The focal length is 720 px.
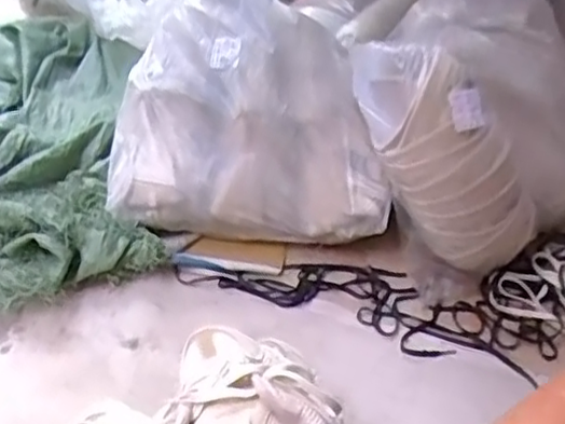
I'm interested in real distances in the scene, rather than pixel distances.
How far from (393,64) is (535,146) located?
25.1 centimetres

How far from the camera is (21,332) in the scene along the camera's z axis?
94.6 cm

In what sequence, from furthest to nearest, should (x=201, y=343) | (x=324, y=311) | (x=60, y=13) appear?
(x=60, y=13)
(x=324, y=311)
(x=201, y=343)

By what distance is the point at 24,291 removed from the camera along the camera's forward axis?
0.940m

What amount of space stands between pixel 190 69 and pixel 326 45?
214 mm

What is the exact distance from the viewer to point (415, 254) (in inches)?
40.53

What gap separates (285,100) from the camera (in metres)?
1.062

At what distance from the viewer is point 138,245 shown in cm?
101.2

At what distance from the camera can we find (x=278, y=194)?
105.6 centimetres

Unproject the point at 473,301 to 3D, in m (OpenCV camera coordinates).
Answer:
(0.276, 0.129, 1.036)

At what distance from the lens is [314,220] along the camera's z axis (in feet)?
3.501

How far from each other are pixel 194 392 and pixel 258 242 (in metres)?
0.537

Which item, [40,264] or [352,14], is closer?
[40,264]

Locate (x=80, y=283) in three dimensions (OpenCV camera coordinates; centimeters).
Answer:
(-27.8, 9.8, 100.2)

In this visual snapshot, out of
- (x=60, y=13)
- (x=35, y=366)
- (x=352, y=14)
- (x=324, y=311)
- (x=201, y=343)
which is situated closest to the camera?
(x=201, y=343)

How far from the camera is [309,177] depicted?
3.486ft

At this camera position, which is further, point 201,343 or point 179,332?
point 179,332

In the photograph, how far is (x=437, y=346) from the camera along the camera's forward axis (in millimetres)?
961

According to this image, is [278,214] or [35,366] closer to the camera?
[35,366]

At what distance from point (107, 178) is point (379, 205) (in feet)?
1.371

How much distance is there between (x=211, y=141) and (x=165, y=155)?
70 millimetres

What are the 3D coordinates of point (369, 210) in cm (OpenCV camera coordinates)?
(12.7, -0.2, 105.0)

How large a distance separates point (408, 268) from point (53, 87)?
0.779m
